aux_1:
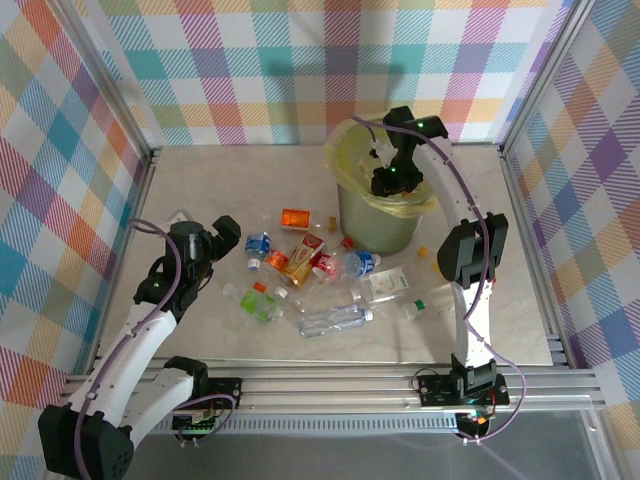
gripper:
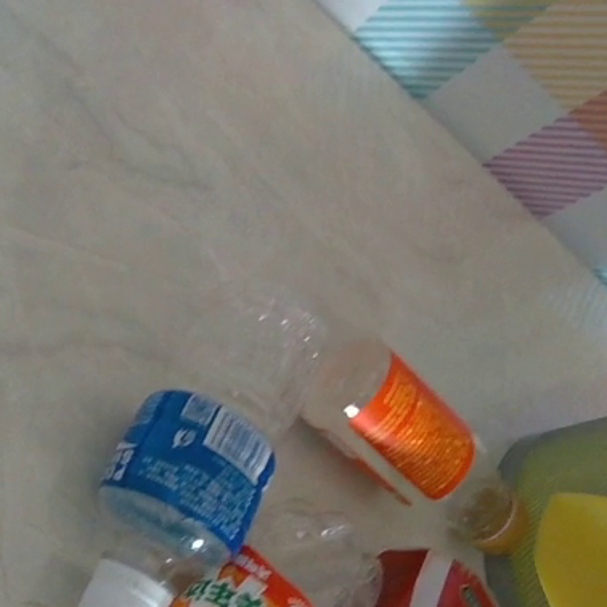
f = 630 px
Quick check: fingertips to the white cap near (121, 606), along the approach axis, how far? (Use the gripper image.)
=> 0.084m.
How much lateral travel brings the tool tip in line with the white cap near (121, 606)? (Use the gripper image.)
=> 0.034m left.
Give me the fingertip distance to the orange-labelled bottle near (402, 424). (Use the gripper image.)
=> 0.240m.
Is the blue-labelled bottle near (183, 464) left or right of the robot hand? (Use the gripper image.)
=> Left.
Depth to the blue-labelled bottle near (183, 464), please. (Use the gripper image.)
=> 0.238m.
